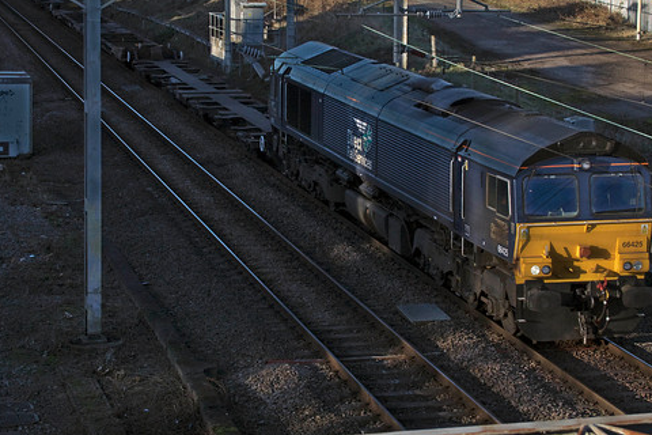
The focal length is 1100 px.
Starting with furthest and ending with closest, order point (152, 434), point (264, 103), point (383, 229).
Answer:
point (264, 103) → point (383, 229) → point (152, 434)

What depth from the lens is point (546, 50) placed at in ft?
135

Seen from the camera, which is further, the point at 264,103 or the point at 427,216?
the point at 264,103

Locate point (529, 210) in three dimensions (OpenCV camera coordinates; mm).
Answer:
(2700, -98, 14511)

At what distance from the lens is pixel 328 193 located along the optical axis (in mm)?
22433

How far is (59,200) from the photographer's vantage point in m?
23.8

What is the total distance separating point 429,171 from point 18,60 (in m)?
29.5

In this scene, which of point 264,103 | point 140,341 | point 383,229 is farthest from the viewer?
point 264,103

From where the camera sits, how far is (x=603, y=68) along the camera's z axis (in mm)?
37305

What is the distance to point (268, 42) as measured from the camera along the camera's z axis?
4350 cm

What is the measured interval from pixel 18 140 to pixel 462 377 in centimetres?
1632

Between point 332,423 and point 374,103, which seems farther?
point 374,103

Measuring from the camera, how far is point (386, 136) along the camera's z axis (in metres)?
19.1

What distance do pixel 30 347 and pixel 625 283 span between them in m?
8.20

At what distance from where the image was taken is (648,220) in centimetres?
1482

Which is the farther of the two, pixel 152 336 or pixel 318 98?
pixel 318 98

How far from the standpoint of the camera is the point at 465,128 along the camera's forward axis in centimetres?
1663

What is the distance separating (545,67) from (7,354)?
26824mm

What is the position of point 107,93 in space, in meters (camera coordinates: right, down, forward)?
(-7.26, -4.15, 36.76)

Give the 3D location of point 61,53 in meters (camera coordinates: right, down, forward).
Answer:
(-10.70, -6.64, 44.65)

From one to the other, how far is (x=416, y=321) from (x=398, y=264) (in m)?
2.89

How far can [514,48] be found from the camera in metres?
42.1

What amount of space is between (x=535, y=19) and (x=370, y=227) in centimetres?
3020
